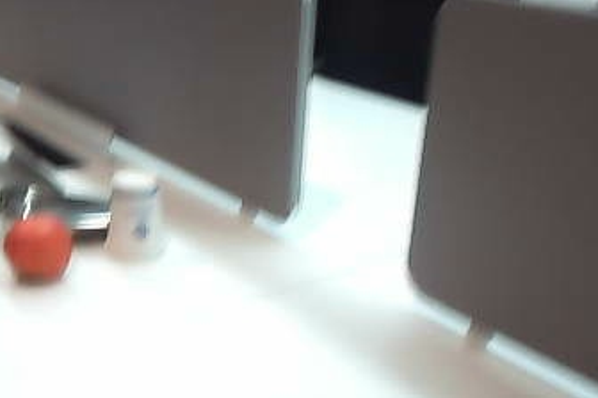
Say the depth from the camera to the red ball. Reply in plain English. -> 880 millimetres, roughly.
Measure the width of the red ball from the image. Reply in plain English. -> It measures about 72 millimetres.
